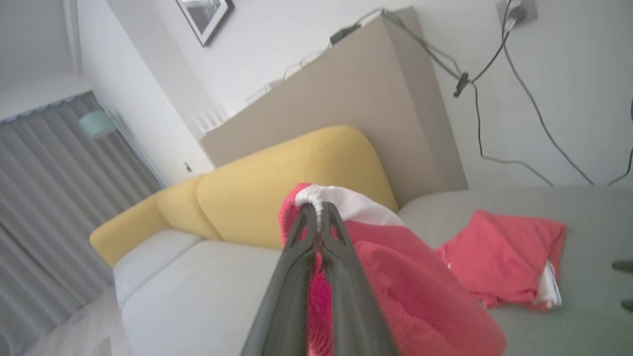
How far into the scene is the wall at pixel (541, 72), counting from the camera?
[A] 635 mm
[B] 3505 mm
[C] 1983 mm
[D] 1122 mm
A

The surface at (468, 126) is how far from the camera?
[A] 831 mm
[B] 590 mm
A

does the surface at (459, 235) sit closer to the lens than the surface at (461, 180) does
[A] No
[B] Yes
B

